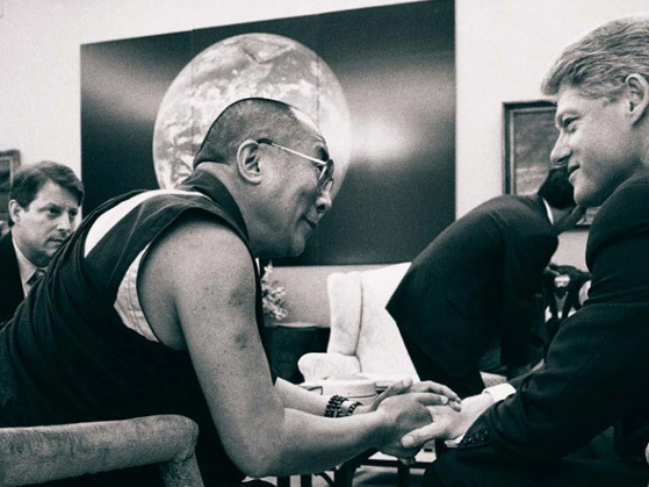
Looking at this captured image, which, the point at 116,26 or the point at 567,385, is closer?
the point at 567,385

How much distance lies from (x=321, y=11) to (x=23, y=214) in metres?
3.15

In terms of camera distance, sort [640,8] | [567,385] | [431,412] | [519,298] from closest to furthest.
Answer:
[567,385], [431,412], [519,298], [640,8]

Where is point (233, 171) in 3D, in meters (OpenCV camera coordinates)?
(-0.18, -0.15, 1.72)

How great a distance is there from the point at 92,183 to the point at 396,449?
4.93 m

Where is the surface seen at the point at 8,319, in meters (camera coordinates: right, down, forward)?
(-1.03, 0.25, 2.80)

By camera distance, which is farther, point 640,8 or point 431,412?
point 640,8

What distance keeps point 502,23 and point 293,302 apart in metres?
2.29

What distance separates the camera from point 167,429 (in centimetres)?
138

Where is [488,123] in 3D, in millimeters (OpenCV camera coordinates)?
(1047, -765, 5331)

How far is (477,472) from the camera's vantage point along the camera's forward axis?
1.49 m

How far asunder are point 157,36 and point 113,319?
516cm

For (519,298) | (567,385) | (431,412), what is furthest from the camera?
(519,298)

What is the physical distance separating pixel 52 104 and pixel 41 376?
18.0ft

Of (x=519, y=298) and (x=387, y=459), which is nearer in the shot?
(x=519, y=298)

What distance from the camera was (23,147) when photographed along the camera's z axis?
6.57 m

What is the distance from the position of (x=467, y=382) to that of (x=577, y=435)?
1.87 m

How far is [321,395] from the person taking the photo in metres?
2.14

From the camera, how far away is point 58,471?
1.25m

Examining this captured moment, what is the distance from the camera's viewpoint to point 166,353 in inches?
56.0

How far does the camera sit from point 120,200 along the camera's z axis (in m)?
1.54

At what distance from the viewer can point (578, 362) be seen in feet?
4.39

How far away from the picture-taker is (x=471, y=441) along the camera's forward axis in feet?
4.99
